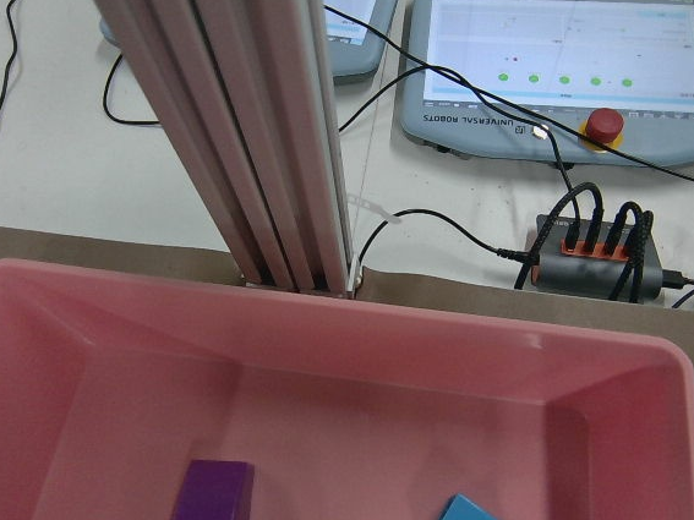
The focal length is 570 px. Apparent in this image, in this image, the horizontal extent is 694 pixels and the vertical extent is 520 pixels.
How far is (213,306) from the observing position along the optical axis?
0.273m

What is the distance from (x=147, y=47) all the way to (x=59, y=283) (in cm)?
15.2

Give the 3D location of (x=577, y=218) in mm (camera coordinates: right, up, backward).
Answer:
(178, 32, -434)

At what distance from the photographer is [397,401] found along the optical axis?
329 millimetres

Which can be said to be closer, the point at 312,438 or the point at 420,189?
the point at 312,438

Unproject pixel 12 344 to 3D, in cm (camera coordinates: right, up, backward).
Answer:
(-17.0, -4.3, -29.2)

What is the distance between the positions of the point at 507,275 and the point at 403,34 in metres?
0.287

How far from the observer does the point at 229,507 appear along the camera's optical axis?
0.926ft

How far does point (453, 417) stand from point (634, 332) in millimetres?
124

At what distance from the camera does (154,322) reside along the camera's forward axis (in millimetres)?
307

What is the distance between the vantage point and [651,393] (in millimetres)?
248

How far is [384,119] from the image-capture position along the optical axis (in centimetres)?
55.9

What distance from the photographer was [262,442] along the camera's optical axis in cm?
32.4

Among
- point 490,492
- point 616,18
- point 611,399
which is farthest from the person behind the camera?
point 616,18

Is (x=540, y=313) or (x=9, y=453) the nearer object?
(x=9, y=453)

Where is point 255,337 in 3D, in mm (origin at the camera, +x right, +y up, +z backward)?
(-49, -41, -303)

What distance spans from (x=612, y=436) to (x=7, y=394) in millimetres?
310

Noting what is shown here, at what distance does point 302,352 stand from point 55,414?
0.489 feet

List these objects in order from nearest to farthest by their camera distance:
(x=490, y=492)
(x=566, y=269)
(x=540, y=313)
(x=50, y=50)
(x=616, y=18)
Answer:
1. (x=490, y=492)
2. (x=540, y=313)
3. (x=566, y=269)
4. (x=616, y=18)
5. (x=50, y=50)

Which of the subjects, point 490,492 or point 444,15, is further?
point 444,15

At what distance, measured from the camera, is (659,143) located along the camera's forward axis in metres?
0.483

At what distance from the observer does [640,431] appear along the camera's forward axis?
256mm

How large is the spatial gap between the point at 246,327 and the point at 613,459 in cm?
19.7
